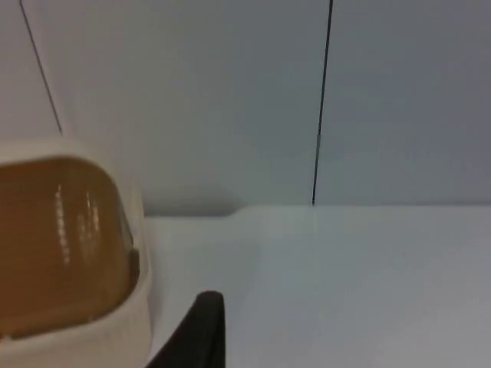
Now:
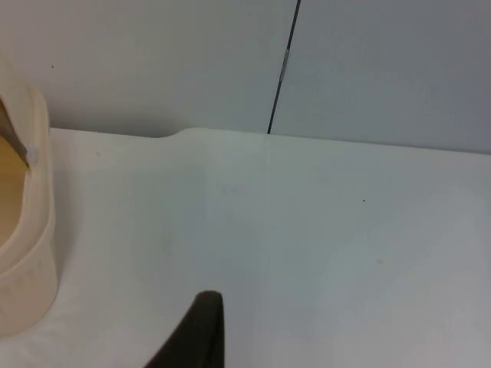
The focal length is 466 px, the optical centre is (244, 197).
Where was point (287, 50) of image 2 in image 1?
[317, 134]
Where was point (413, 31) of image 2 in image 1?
[419, 106]
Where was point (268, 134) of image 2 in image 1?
[313, 205]
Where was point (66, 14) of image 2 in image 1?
[148, 130]
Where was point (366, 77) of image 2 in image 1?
[387, 148]
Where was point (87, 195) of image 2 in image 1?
[168, 267]
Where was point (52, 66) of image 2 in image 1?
[137, 170]
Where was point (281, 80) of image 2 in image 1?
[316, 159]
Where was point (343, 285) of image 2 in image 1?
[392, 324]
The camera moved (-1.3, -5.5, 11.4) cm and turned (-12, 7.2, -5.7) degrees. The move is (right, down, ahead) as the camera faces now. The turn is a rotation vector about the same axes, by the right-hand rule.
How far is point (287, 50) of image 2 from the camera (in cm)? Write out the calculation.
Match in image 1: (317, 134)
Lens distortion: small
With the camera's turn undone = (317, 134) rotated by (12, -7.2, 5.7) degrees = (271, 37)
Shift in x = 271 − 287 = -16 px
Pixels from centre = 271 − 244 = 27 px
Depth = (focal length × move right − pixels from centre × move ahead) / shift = (466 × (-1.3) − 27 × 11.4) / (-16) = (-605.8 − 307.8) / (-16) = -913.6 / (-16) = 57.1 cm
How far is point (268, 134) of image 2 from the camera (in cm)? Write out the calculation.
Match in image 1: (313, 205)
Lens distortion: small
With the camera's turn undone = (313, 205) rotated by (12, -7.2, 5.7) degrees = (258, 111)
Shift in y = 111 − 134 = -23 px
Pixels from centre = 111 − 197 = -86 px
Depth = (focal length × move down − pixels from centre × move ahead) / shift = (466 × (-5.5) − (-86) × 11.4) / (-23) = (-2563 − (-980.4)) / (-23) = -1582.6 / (-23) = 68.8 cm
